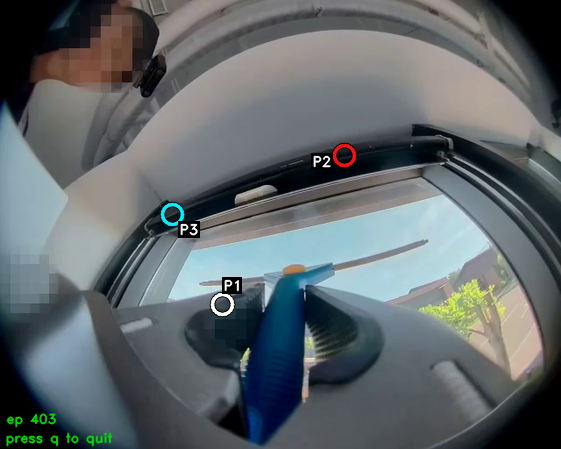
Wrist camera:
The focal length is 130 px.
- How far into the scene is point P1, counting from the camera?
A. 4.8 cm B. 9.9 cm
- A. 4.8 cm
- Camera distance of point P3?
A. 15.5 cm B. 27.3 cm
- B. 27.3 cm
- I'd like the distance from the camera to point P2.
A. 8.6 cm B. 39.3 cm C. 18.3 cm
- C. 18.3 cm
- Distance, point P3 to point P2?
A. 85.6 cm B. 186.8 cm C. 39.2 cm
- C. 39.2 cm
